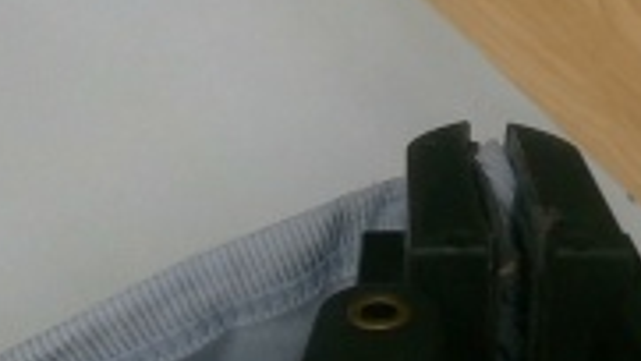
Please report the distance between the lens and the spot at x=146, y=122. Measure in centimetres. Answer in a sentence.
The depth of the spot at x=146, y=122 is 27.6 cm.
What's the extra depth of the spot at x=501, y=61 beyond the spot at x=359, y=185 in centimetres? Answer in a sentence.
Compared with the spot at x=359, y=185, the spot at x=501, y=61 is farther from the lens by 4.3 cm.
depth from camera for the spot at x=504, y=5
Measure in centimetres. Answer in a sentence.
The spot at x=504, y=5 has a depth from the camera of 31.9 cm.
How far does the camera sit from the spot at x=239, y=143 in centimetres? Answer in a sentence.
The range from the camera to the spot at x=239, y=143 is 27.1 cm.
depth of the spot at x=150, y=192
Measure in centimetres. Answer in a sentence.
Measured from the camera, the spot at x=150, y=192 is 26.5 cm away.
